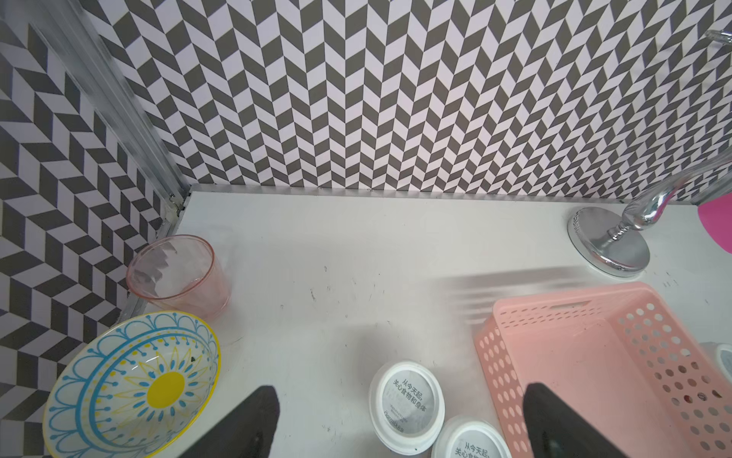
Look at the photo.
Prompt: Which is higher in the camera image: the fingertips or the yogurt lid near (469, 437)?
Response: In the camera image, the fingertips appear higher than the yogurt lid near (469, 437).

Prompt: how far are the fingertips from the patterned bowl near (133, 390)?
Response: Close to 12.0 in.

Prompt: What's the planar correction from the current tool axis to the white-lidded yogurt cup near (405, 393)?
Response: It's 0.9 in right and 5.6 in down in the gripper's frame.

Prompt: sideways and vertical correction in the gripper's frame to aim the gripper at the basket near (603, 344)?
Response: To line the gripper up with the basket near (603, 344) in its own frame, it should move 13.0 in right and 8.4 in down.

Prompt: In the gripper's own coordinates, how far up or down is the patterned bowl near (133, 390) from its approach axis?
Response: The gripper's vertical error to the patterned bowl near (133, 390), expressed in its own frame, is 5.8 in down.

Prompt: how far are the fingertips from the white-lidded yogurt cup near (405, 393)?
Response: Close to 6.8 in.

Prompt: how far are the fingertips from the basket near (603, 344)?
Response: Close to 17.6 in.

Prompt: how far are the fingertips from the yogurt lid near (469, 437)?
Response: Close to 7.5 in.

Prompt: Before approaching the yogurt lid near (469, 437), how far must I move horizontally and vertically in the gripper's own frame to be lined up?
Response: The in-plane displacement from the gripper axis to the yogurt lid near (469, 437) amounts to 3.0 in right and 6.4 in down.

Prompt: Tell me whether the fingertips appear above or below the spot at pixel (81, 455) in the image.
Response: The fingertips appear above the spot at pixel (81, 455) in the image.

